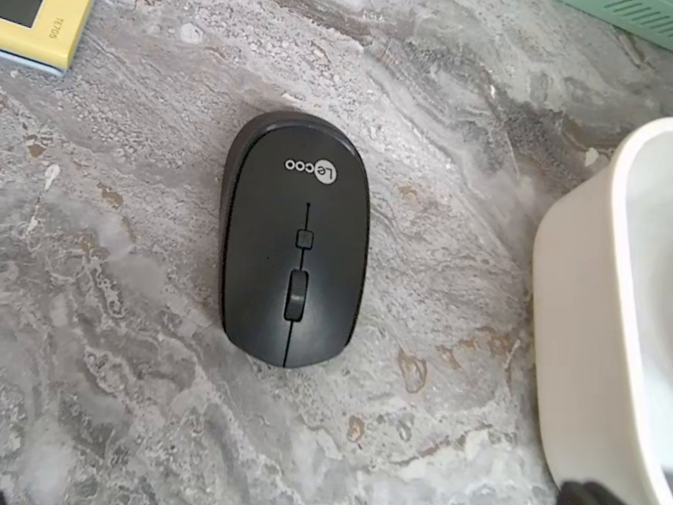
(1) Along its longest axis, how long is the black mouse?
Solution: 3.6 inches.
(2) What width must the gripper clear to close on the black mouse?
Solution: 2.2 inches.
(3) Estimate the distance from the camera to the black mouse.
Solution: 8.5 inches.
